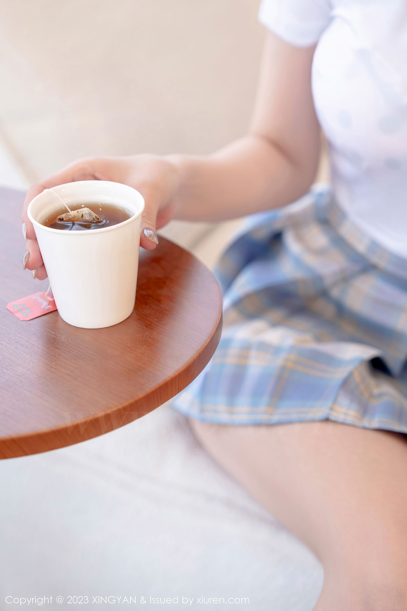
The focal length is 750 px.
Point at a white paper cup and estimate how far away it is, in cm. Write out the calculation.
Position in the image: (91, 253)
Edge pixels: (82, 180), (98, 328)
Size in the image = √((98 − 82)² + (328 − 180)²) = 149 px
Actual size ≈ 9.9 cm
Distance = focal length × actual size ÷ size in the image = 750 × 9.9 ÷ 149 = 49.8 cm
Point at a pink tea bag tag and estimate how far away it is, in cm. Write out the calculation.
Position in the image: (32, 305)
Edge pixels: (8, 311), (54, 301)
Size in the image = √((54 − 8)² + (311 − 301)²) = 47 px
Actual size ≈ 3.4 cm
Distance = focal length × actual size ÷ size in the image = 750 × 3.4 ÷ 47 = 54.3 cm
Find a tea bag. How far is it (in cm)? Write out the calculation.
Position in the image: (80, 216)
Edge pixels: (58, 216), (102, 219)
Size in the image = √((102 − 58)² + (219 − 216)²) = 44 px
Actual size ≈ 3.0 cm
Distance = focal length × actual size ÷ size in the image = 750 × 3.0 ÷ 44 = 51.1 cm
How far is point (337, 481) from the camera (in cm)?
60.6
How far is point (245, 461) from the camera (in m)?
0.675
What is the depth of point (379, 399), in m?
0.662
